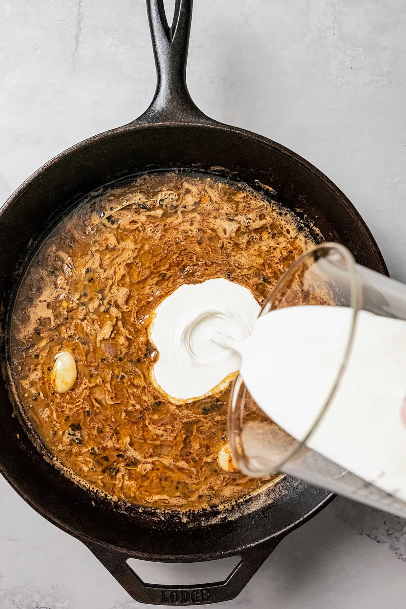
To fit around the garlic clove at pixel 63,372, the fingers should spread 17 millimeters.
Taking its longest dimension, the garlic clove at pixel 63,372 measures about 29 millimeters.
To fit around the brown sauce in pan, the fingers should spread 224 millimeters.
